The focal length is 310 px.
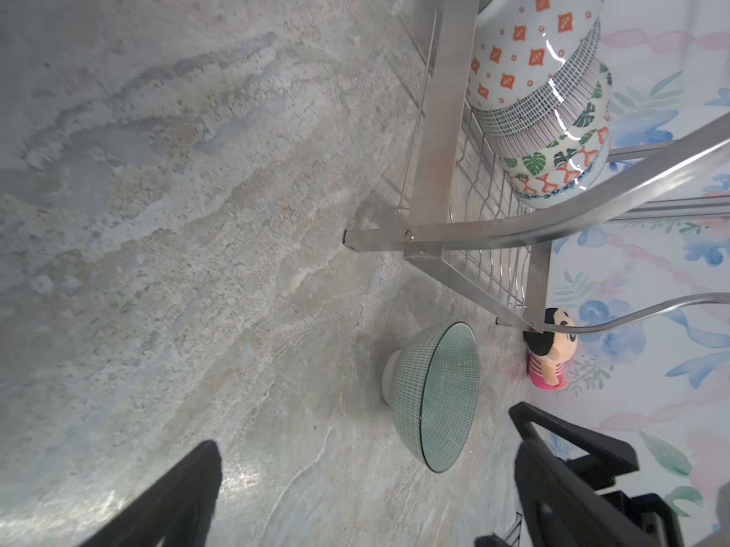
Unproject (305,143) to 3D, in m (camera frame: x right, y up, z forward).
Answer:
(-0.038, 0.077, 0.198)

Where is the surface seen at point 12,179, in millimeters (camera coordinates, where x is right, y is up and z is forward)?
(-119, 30, 107)

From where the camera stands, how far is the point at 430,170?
0.705 feet

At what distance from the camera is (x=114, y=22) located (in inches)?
4.96

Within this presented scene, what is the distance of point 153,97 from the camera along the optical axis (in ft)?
0.448

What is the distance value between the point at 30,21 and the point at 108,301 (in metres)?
0.094

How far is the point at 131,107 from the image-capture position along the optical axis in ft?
0.429

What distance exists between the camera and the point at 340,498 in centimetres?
23.7

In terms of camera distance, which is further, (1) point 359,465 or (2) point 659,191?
(1) point 359,465

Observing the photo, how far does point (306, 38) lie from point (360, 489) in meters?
0.315

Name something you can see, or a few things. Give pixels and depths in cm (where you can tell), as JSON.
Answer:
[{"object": "pale green bowl", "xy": [438, 393]}, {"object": "pink plush doll", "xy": [550, 350], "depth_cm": 59.8}]

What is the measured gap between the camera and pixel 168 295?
0.469 ft

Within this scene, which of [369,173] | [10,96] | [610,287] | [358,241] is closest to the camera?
[10,96]

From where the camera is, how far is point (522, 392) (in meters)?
0.667

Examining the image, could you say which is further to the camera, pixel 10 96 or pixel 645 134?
pixel 645 134

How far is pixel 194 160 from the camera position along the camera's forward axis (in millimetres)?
149

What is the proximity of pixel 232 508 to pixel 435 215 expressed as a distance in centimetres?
20.2

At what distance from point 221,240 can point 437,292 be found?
245 millimetres
